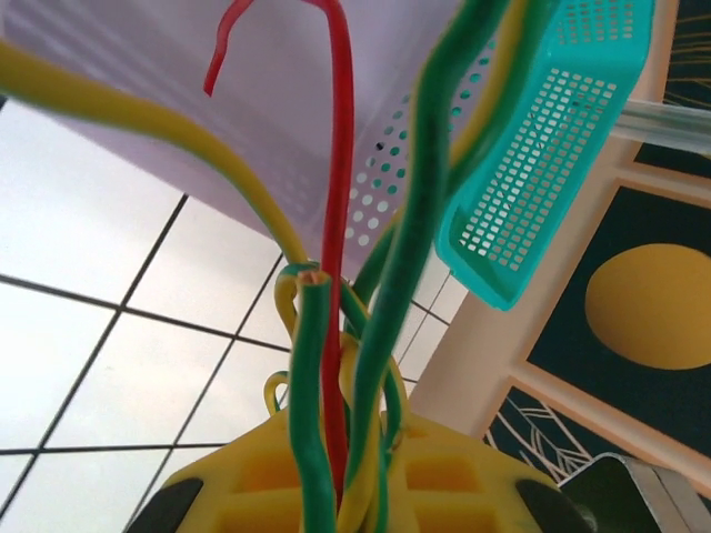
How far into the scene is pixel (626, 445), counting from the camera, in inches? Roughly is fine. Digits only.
23
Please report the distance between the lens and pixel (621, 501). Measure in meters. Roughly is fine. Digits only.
0.11
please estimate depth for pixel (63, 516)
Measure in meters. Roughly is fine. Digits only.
0.30
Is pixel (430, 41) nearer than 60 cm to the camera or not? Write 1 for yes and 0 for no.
1
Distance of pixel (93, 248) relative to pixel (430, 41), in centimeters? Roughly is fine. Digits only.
30
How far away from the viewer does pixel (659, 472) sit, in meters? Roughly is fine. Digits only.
0.11
